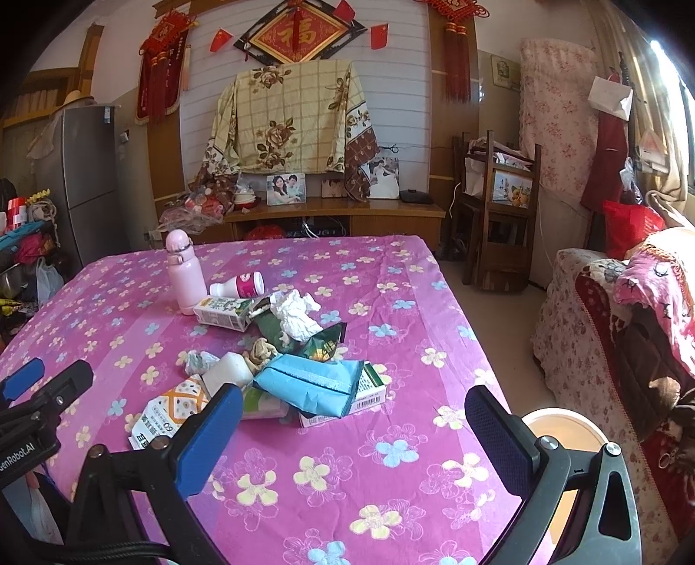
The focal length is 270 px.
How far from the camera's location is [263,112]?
4.099 ft

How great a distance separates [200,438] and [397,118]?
1.856m

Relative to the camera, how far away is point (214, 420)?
0.268 ft

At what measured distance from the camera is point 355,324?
0.446 meters

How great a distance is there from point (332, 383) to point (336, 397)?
0.020m

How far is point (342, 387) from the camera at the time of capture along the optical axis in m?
0.264

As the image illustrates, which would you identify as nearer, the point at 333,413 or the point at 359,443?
the point at 333,413

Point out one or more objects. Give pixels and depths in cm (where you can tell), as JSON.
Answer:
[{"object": "blue packet", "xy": [313, 383], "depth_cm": 26.5}, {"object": "small box", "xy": [369, 391], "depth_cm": 29.1}, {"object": "covered sofa", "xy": [617, 330]}]

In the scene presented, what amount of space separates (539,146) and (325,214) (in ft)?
4.349

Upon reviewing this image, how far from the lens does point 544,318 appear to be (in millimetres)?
854

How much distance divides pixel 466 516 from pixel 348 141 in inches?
62.42

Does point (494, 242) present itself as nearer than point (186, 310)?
No

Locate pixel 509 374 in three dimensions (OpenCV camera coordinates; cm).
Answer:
(62.0, 26.6, 89.4)

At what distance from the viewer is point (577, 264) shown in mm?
621

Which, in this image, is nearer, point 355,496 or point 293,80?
point 355,496

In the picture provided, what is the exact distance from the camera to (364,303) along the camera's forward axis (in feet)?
1.653

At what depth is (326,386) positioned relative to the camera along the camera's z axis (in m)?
0.263

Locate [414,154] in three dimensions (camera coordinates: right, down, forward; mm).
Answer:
(413, -998, 1522)
